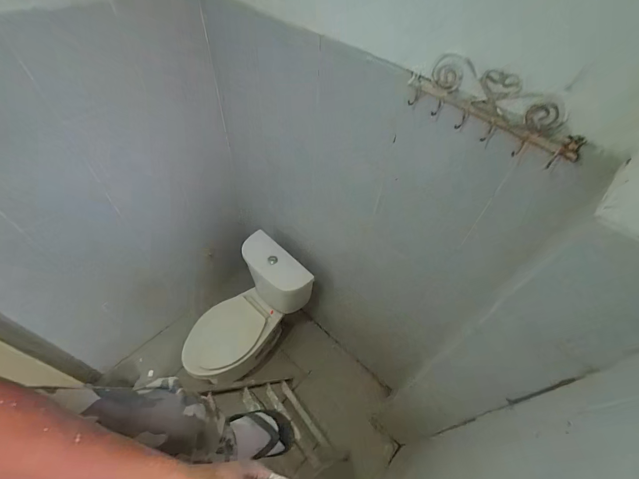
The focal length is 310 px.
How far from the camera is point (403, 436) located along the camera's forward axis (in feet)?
5.502

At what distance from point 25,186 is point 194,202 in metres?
0.696

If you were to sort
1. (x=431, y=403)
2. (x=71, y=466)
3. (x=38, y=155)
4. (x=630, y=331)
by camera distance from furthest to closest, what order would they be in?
(x=431, y=403) > (x=38, y=155) > (x=630, y=331) > (x=71, y=466)

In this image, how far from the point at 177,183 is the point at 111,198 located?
47.0 centimetres

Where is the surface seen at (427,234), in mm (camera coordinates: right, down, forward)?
(443, -21, 1273)

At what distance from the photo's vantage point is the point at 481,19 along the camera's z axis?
59.0cm

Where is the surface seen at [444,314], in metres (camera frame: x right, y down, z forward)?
(0.630, 0.380, 1.572)

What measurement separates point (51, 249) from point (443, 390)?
6.151 ft

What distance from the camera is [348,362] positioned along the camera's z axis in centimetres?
200.0

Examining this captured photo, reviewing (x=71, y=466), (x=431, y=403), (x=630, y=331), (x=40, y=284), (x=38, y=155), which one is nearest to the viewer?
(x=71, y=466)

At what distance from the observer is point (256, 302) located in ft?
5.754

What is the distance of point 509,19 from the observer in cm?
60.4

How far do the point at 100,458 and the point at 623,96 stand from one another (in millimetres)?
875

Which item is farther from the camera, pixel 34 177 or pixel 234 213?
pixel 234 213

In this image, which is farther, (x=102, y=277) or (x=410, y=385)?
(x=410, y=385)

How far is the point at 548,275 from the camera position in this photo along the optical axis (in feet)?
1.820

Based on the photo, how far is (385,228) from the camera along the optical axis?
1.274m

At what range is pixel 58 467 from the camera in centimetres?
29.5

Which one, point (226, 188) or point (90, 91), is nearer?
point (90, 91)

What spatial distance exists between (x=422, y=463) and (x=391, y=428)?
22.0cm

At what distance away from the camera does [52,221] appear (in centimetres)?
108.8

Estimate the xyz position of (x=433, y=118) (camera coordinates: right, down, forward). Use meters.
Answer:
(0.277, -0.295, 0.757)

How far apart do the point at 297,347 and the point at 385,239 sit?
1144 mm
